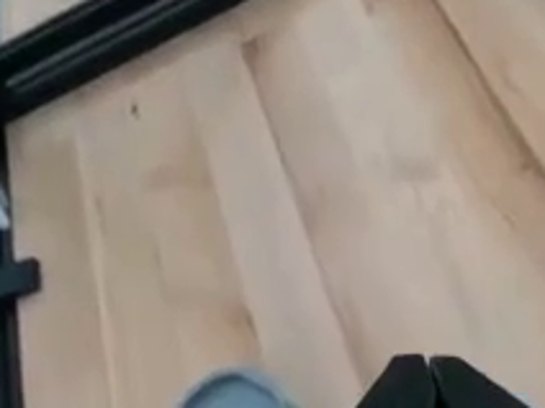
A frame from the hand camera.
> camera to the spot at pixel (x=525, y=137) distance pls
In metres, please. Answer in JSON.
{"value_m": 0.469}
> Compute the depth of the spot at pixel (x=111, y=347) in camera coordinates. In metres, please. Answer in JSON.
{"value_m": 0.508}
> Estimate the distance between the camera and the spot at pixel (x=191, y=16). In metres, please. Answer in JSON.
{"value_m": 0.655}
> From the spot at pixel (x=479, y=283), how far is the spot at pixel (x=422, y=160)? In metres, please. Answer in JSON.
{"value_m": 0.094}
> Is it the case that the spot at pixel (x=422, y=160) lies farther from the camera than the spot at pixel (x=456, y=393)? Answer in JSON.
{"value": true}
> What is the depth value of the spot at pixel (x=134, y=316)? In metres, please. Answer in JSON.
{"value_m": 0.515}
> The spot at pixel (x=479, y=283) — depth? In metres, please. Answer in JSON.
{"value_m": 0.428}
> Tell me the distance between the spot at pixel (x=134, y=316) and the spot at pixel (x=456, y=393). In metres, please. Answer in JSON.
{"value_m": 0.440}
